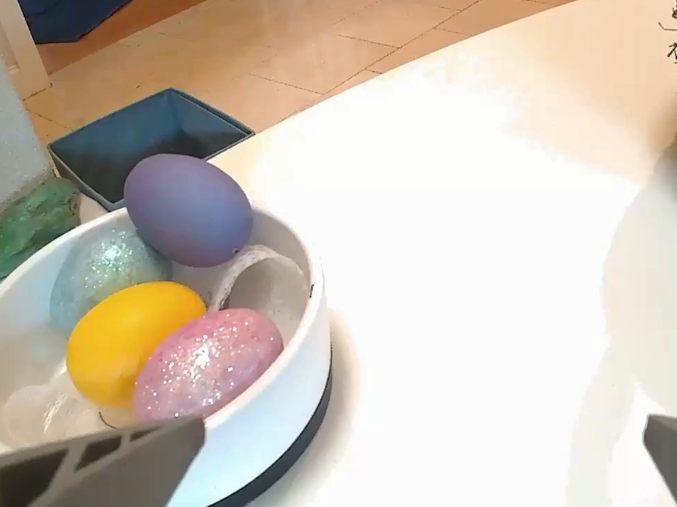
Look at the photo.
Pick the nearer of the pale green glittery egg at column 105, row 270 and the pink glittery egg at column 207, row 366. The pink glittery egg.
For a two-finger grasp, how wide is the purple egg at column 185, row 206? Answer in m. 0.053 metres.
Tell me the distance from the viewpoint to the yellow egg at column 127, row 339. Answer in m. 0.232 metres.
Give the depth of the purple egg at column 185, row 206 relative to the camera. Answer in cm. 25.1 centimetres.
